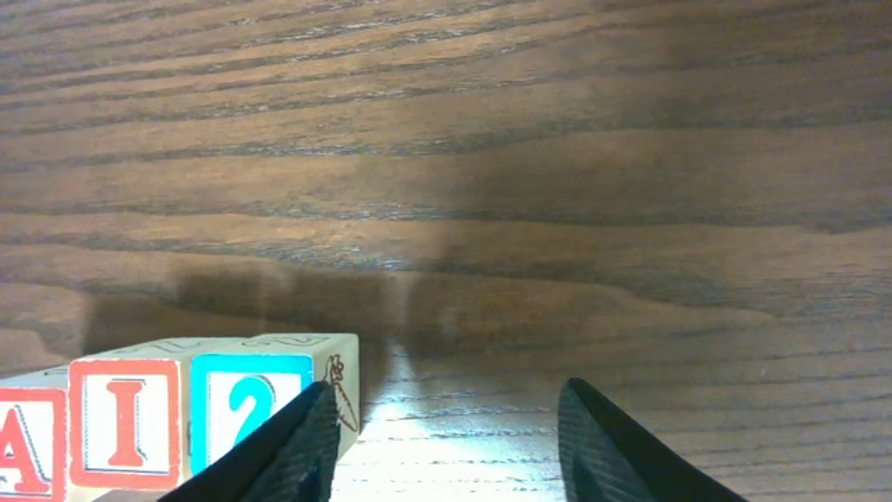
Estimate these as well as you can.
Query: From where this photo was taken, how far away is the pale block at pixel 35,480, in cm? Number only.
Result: 10.6
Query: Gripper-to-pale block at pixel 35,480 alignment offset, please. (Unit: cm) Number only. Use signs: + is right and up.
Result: (-9.5, -2.2)
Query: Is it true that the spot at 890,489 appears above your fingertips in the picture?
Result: no
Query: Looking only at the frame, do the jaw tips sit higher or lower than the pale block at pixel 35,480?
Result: higher
